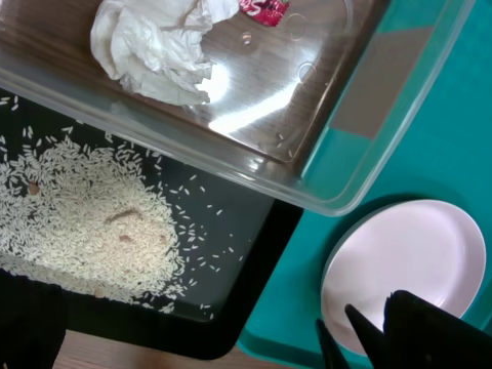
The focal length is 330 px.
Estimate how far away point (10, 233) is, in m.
0.280
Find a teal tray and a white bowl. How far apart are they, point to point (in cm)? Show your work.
Teal tray: pixel (470, 160), depth ≈ 34.1 cm
White bowl: pixel (412, 249), depth ≈ 35.5 cm
Offset in the image plane ≈ 10.9 cm
Depth offset = 35.5 - 34.1 = 1.4 cm
Straight-line distance = √(offset in the image plane² + depth offset²) = √(10.9² + 1.4²) = 11.0 cm
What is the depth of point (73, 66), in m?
0.254
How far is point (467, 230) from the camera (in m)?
0.357
